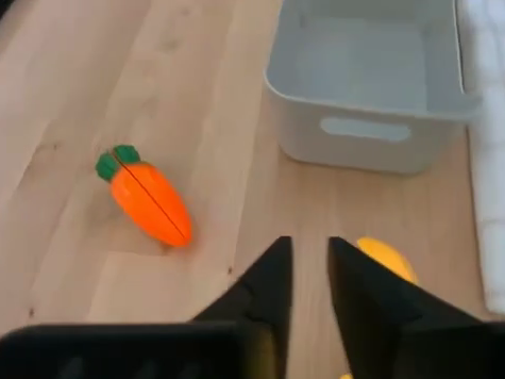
Input: For a two-finger grasp, how wide is the orange carrot? No need to be exact.
Output: The orange carrot: about 36 mm.
